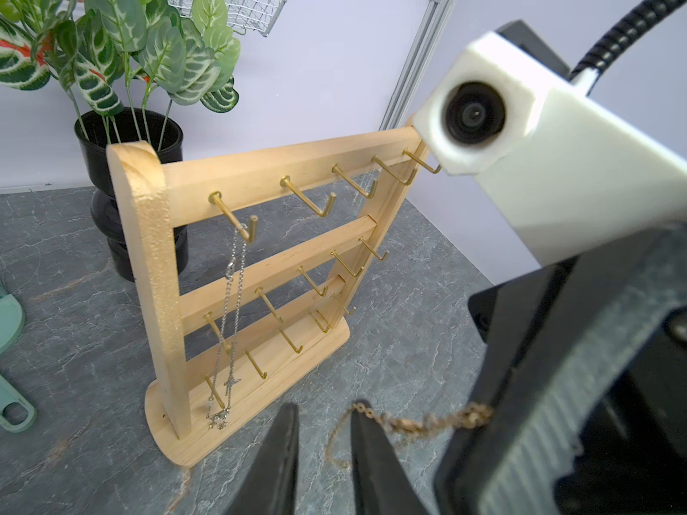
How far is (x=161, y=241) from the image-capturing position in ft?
0.376

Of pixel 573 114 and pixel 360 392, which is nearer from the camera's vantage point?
pixel 573 114

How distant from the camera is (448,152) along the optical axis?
106mm

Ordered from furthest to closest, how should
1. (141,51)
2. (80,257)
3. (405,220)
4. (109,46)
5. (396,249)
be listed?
(405,220)
(396,249)
(80,257)
(141,51)
(109,46)

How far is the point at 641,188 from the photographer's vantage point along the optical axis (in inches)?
3.40

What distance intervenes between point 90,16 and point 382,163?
10.71 inches

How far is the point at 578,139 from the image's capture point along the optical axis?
91 mm

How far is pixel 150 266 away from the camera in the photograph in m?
0.118

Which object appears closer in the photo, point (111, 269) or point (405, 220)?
point (111, 269)

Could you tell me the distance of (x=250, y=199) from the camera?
0.475ft

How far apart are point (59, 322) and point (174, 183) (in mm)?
329

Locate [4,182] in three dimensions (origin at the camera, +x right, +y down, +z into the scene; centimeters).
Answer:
(-50.3, -10.4, 38.6)

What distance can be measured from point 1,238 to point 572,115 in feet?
1.840

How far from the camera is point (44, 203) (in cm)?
38.7

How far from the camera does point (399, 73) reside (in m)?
0.728

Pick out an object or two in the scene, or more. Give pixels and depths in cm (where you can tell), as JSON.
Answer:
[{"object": "silver necklace", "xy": [229, 269]}, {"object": "potted plant", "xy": [171, 58], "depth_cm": 25.3}, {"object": "stand", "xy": [153, 267], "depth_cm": 12.0}, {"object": "worktop", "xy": [37, 445], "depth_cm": 23.5}]

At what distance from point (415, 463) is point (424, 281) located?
294 millimetres

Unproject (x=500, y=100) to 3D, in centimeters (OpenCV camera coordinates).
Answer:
(4.7, -4.5, 9.3)
